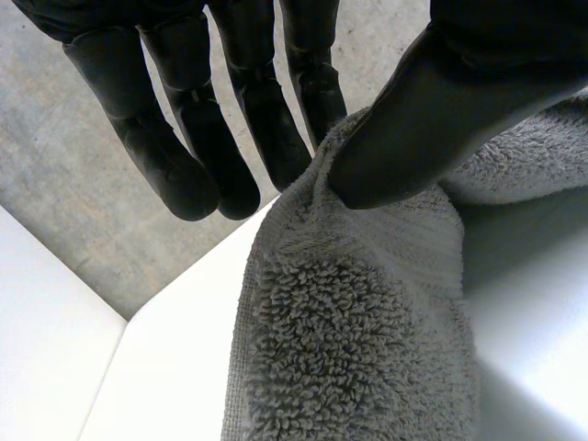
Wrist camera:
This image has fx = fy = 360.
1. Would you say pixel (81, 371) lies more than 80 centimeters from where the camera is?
no
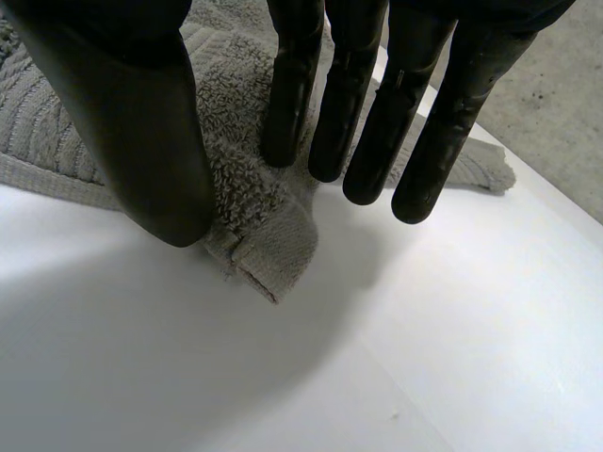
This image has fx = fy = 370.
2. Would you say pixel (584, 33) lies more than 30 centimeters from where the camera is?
yes
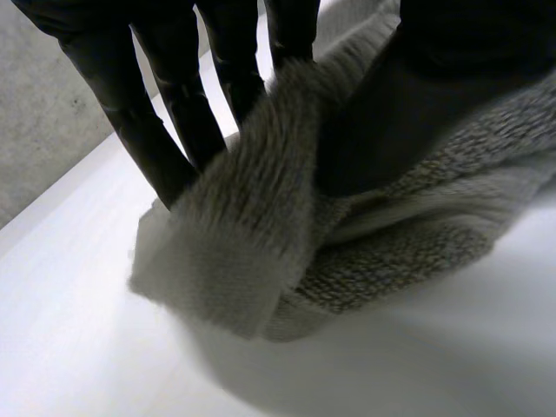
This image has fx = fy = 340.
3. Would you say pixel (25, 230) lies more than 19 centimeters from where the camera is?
yes
